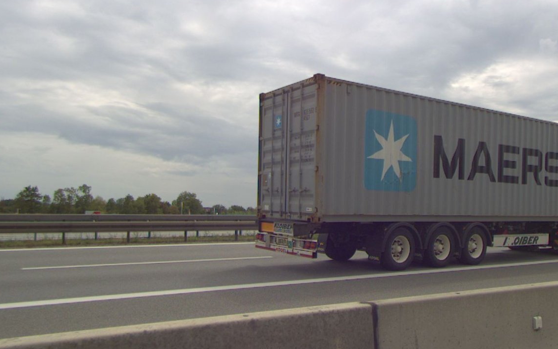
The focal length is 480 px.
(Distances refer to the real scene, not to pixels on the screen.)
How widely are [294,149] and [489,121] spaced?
6.33 metres

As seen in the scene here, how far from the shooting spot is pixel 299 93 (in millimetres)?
9646

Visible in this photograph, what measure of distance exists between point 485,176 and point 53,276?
1045 centimetres

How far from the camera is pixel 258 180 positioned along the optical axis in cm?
905

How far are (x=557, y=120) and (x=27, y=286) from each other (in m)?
14.6

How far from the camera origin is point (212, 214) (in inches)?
411

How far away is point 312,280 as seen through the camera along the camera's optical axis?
8.98 meters

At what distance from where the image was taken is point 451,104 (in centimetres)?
1211

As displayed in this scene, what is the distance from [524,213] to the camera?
13762 millimetres

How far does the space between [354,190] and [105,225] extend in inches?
351

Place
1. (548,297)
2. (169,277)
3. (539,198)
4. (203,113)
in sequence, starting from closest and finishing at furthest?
(548,297) → (169,277) → (203,113) → (539,198)

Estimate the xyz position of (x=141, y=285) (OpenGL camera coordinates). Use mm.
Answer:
(-2298, -1778, -8064)

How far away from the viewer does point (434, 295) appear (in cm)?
760

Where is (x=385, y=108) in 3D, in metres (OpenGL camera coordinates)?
(2.40, 1.42, -10.85)

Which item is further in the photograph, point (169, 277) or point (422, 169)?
point (422, 169)

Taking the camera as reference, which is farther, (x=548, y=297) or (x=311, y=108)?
(x=311, y=108)

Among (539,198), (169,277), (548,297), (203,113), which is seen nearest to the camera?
(548,297)

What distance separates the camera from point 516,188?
44.2 feet

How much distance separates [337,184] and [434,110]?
3488 mm

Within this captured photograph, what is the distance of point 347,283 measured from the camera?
28.2 ft

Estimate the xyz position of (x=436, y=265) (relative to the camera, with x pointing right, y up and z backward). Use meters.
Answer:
(3.77, -2.07, -11.32)

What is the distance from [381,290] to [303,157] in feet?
9.88
